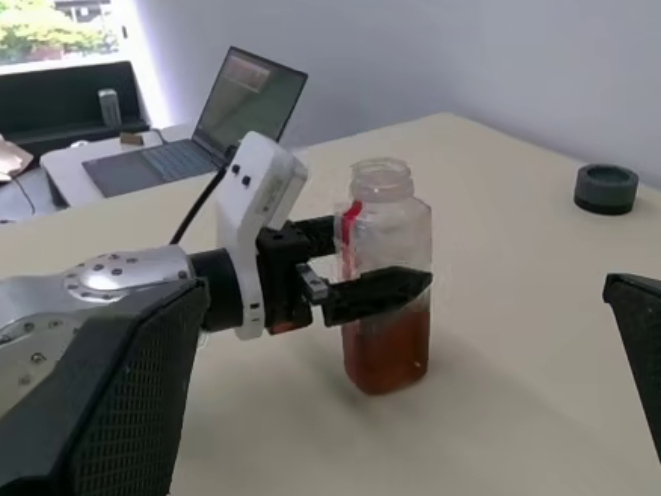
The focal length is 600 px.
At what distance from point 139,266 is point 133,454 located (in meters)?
0.251

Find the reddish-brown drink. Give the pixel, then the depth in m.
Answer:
[387,350], 0.387 m

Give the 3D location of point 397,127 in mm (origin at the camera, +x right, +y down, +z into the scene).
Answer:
(102, -182, 893)

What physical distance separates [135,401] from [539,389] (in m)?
0.398

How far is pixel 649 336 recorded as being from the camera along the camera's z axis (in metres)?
0.088

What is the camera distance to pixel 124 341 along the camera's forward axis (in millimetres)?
72

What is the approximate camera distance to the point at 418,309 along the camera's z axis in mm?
381

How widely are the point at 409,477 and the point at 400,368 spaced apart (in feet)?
0.226

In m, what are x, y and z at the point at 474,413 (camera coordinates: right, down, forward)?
(0.099, 0.114, 0.405)

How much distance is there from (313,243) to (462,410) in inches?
6.31

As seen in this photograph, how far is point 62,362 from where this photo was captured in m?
0.070

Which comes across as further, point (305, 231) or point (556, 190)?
point (556, 190)

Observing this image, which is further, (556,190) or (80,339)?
(556,190)

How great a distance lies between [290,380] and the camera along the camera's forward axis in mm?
440

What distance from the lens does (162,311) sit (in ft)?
0.272

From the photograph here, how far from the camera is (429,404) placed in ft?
1.357

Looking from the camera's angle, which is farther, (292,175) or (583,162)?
(583,162)

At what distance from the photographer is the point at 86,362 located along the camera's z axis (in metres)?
0.070
